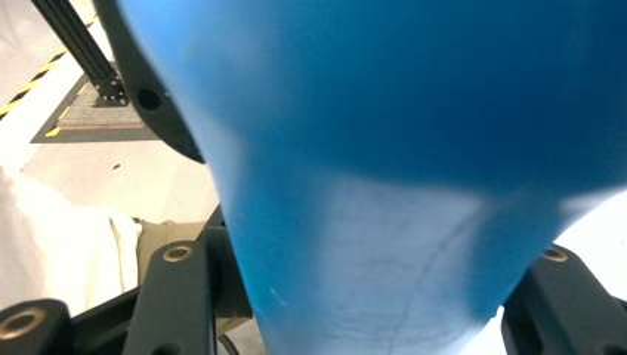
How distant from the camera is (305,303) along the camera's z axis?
2.58 inches

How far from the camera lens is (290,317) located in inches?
2.79

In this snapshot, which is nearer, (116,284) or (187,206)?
(116,284)

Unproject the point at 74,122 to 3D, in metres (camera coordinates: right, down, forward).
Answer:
(-1.061, -0.245, 1.420)

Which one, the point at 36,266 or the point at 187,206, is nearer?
the point at 36,266

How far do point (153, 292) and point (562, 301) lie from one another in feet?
0.27

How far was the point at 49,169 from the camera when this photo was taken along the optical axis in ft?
4.12

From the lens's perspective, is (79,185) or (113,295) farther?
(79,185)

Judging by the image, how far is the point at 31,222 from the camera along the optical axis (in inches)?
12.97

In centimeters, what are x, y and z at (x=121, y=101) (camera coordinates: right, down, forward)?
(-88.5, -35.1, 148.1)

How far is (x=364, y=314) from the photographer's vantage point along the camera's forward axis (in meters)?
0.06

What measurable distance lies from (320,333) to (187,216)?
42.56 inches

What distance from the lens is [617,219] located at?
275 millimetres

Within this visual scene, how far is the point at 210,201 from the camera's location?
3.590ft

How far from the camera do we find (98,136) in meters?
1.36

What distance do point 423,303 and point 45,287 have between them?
0.36 metres

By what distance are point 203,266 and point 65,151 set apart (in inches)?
62.63

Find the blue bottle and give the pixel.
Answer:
(385, 148)
